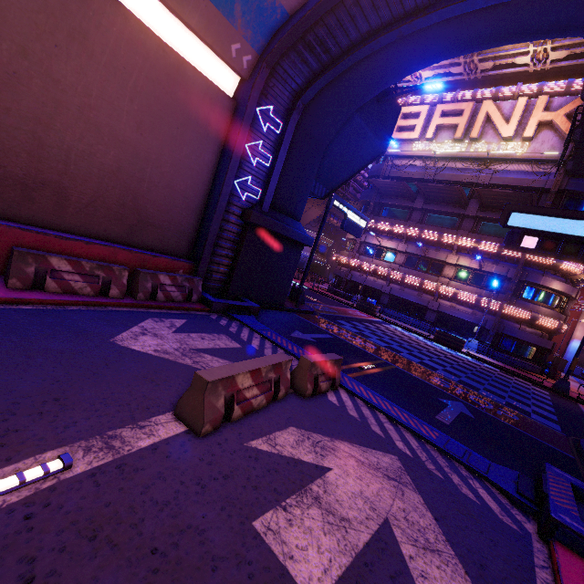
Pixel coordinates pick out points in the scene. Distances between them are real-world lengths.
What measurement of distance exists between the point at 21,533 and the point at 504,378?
22.4 metres

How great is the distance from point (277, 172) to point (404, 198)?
2290cm

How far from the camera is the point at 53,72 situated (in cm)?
716

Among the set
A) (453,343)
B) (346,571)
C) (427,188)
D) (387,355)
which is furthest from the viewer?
(427,188)

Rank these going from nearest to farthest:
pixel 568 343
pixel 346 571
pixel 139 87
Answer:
pixel 346 571, pixel 139 87, pixel 568 343

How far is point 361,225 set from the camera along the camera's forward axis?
2178 cm

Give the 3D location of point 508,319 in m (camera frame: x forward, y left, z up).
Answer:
(24.78, -18.39, -2.36)

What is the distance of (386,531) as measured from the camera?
12.1 ft

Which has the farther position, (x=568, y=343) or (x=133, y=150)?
(x=568, y=343)

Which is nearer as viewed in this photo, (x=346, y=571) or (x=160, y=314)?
(x=346, y=571)

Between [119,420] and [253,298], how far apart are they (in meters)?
9.93

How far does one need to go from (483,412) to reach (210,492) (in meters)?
9.96

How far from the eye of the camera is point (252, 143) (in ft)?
37.9

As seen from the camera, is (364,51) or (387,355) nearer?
(364,51)

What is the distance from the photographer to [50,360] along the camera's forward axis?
4797 millimetres

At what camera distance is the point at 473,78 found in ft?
98.5

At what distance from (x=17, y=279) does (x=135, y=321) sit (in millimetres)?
2612

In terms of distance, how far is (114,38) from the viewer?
7875mm

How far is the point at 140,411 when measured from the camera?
4.35m

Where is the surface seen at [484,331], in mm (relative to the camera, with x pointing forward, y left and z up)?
(25891, -17031, -3520)

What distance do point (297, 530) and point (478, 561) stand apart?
2474 mm

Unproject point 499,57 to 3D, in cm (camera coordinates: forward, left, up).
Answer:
(2483, -1765, 1998)

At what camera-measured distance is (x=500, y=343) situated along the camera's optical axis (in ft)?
82.5
